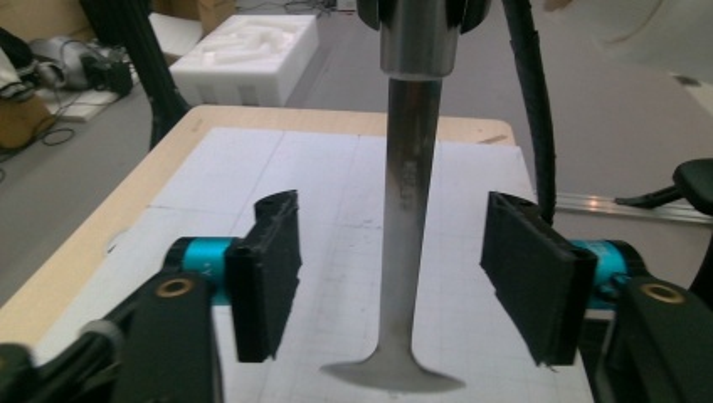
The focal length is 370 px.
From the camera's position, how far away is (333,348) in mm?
333

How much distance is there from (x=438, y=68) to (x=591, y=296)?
0.07m

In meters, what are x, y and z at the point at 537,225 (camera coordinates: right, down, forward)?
(0.043, 0.006, 0.087)

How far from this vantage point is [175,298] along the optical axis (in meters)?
0.07

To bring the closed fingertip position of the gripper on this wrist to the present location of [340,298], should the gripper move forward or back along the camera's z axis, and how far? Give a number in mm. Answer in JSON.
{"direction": "forward", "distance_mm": 259}

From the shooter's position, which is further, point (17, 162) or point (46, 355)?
point (17, 162)

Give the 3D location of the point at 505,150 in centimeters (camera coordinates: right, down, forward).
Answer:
(22.7, -7.5, 54.8)

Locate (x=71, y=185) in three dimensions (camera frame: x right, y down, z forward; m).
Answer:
(-1.193, -0.061, 1.518)

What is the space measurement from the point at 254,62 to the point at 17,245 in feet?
4.10

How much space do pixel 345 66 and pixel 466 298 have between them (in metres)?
2.14

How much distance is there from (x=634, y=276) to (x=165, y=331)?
0.09m

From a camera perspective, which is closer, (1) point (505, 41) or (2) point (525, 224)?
(2) point (525, 224)

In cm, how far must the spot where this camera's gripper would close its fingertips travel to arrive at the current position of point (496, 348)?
27.7

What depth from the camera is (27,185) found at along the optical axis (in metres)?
1.53

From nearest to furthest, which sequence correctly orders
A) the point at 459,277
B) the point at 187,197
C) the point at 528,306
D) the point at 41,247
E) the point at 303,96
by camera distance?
the point at 528,306, the point at 459,277, the point at 187,197, the point at 41,247, the point at 303,96

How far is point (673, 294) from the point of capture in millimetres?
67

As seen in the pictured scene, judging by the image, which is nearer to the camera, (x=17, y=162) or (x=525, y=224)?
(x=525, y=224)

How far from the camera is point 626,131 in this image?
167.3 centimetres

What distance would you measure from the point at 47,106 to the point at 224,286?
8.008ft

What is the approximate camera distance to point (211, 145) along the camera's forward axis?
0.58 m

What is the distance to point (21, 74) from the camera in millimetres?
1589

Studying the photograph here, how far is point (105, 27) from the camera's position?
8.532ft

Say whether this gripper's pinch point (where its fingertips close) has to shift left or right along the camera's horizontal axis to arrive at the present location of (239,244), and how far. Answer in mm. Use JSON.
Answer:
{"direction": "left", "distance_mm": 37}

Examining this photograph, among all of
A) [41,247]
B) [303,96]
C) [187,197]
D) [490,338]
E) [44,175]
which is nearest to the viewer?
[490,338]

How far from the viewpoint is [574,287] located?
2.89 inches

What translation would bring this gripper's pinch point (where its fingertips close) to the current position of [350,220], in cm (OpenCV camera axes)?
(-1.6, 1.9, 33.7)

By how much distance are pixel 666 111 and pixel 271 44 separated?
81.96 inches
